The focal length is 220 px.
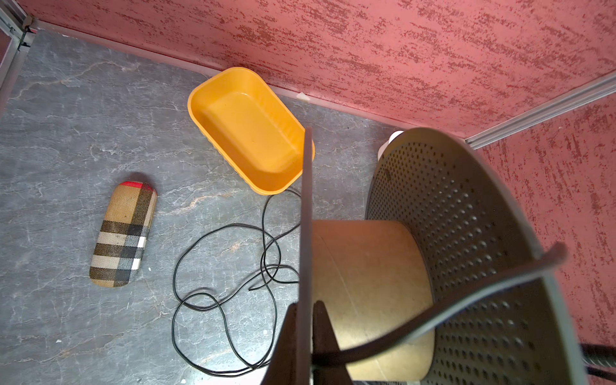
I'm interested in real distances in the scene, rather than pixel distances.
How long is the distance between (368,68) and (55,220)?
25.15 inches

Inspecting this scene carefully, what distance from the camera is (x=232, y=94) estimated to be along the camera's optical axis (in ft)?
1.591

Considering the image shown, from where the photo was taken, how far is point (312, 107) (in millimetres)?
561

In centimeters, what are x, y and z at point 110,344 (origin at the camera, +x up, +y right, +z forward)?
(-22.5, -30.6, 33.9)

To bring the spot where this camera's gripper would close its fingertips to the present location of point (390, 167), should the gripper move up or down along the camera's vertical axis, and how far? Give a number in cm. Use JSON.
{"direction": "up", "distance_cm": 6.6}

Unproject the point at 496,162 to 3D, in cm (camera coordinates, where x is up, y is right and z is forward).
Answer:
(8.8, 62.0, 70.3)

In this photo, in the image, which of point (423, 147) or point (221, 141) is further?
point (221, 141)

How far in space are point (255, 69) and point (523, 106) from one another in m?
0.728

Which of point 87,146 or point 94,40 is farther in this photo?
point 94,40

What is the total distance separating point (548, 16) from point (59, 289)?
0.898m

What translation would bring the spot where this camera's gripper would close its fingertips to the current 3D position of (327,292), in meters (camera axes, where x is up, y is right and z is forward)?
(0.004, 0.012, 0.013)

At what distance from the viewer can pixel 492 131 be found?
0.700m

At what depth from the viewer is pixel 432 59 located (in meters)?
0.458

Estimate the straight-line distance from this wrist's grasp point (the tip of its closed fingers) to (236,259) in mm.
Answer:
366

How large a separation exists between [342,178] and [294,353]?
19.42 inches

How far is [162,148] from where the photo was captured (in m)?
0.424

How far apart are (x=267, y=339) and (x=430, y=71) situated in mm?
630

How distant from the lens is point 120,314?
1.151ft

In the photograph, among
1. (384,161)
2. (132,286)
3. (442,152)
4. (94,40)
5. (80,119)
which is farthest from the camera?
(94,40)

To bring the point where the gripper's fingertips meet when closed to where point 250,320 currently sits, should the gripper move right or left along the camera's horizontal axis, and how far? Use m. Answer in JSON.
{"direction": "left", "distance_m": 0.103}

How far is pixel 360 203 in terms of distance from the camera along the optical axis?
547 mm

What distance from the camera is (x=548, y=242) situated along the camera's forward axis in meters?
0.567

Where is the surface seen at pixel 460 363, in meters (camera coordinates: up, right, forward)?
(-0.068, 0.065, 0.091)

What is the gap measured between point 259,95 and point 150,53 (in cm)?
23.7

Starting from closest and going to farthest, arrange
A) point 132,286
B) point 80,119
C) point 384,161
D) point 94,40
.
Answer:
point 384,161 < point 132,286 < point 80,119 < point 94,40

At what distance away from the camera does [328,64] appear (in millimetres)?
485

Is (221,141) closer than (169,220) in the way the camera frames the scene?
No
